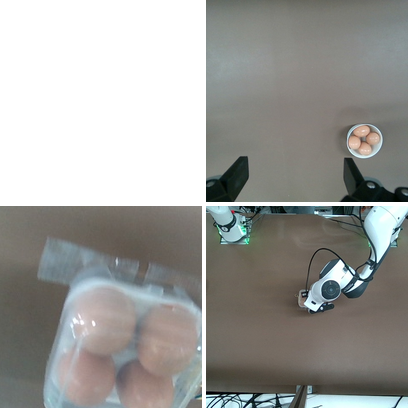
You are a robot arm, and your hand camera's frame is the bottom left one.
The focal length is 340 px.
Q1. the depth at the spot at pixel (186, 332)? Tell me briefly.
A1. 22.7 cm.

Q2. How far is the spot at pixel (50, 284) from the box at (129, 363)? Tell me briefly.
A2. 8.2 cm

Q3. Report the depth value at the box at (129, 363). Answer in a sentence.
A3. Its depth is about 24.7 cm.

